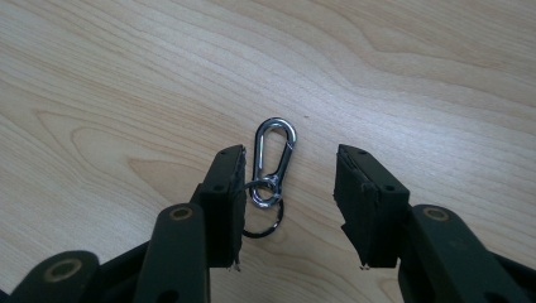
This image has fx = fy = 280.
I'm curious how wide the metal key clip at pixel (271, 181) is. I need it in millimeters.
19
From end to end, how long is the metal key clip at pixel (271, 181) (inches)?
2.0
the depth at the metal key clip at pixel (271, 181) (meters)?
0.149
